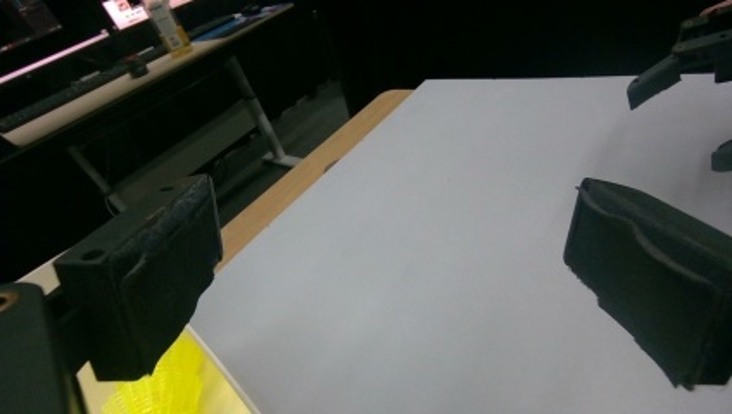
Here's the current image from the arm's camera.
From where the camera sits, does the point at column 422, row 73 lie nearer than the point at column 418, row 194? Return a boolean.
False
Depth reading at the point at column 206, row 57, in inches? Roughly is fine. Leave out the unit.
45
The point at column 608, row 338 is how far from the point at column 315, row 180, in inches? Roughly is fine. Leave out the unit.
16
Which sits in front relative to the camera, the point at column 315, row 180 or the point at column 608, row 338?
point at column 608, row 338
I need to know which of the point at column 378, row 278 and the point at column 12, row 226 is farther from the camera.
point at column 12, row 226
